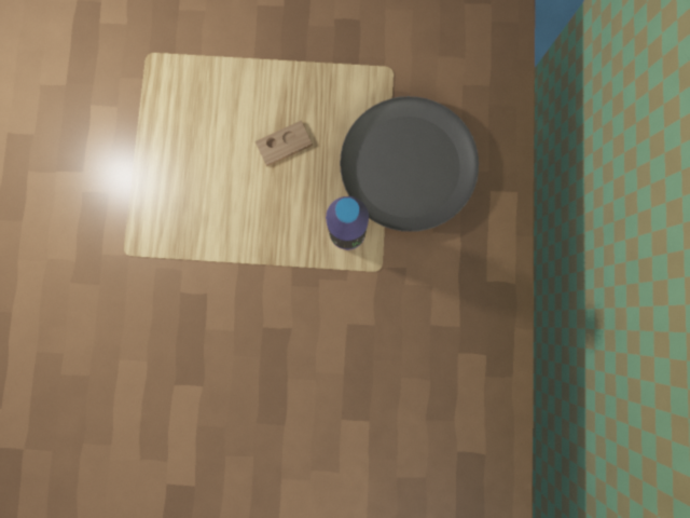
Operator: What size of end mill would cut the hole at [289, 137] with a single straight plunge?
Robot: 0.9 inches
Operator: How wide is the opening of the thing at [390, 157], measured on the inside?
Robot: 8.5 inches
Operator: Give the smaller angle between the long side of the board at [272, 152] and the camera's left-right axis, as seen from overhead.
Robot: 25°
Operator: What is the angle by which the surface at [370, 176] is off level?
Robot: 0°
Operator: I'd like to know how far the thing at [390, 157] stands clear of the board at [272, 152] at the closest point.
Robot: 2.0 inches
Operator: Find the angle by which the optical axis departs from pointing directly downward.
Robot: 7°
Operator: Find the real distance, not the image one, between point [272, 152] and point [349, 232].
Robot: 9.0 inches
